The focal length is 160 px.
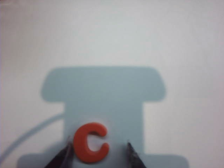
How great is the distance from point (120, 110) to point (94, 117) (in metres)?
0.02

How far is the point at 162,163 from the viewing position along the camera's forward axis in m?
0.10

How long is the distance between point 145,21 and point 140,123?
0.07 m

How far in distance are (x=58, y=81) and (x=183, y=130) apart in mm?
86

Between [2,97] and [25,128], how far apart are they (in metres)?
0.03

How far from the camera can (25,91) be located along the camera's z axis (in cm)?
10.6

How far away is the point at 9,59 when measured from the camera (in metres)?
0.11

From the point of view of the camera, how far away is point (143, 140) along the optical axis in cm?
10.1

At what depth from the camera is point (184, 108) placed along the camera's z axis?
0.10m

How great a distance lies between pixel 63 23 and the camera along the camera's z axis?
0.364 ft

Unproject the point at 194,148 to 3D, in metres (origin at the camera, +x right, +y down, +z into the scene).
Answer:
(0.051, 0.040, 0.099)

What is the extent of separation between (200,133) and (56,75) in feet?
0.33

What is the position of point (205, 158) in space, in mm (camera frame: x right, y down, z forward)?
(58, 46, 99)

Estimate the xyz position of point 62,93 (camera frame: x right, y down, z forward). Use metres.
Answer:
(-0.032, 0.006, 0.106)

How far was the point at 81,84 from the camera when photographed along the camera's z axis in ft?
0.35

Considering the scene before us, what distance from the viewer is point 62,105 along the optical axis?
0.10m

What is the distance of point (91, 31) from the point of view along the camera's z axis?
11.0 centimetres

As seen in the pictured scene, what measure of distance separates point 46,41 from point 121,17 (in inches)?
2.14
